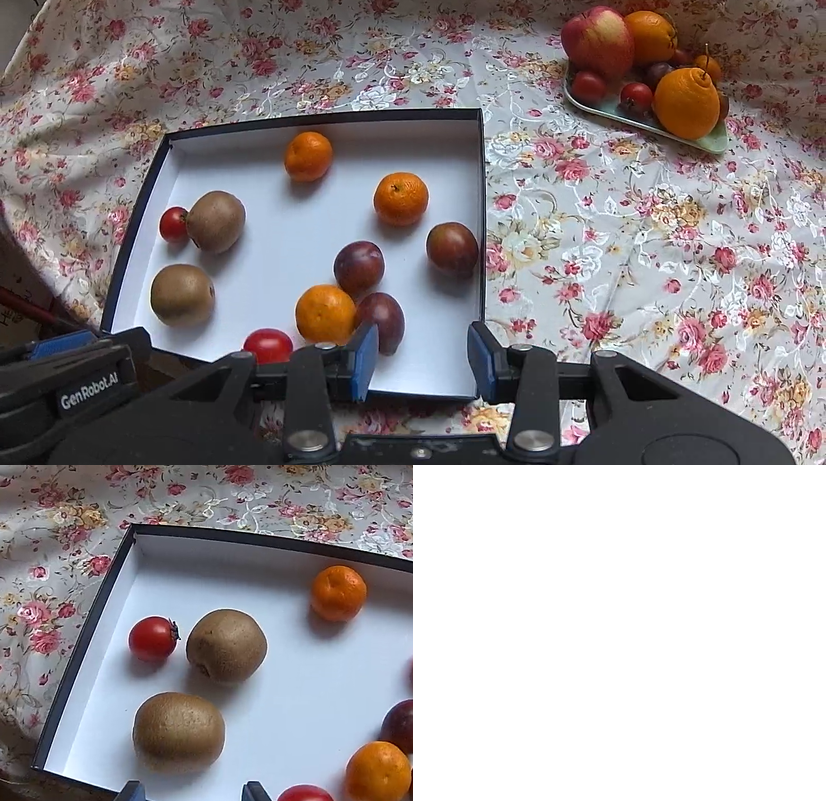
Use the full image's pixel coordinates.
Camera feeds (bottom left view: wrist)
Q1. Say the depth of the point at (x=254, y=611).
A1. 12.9 in

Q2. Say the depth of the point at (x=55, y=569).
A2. 14.8 in

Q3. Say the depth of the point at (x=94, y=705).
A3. 11.9 in

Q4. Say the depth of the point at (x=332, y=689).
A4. 11.3 in

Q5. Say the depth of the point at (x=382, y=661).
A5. 11.5 in

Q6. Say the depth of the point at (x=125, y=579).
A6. 13.5 in

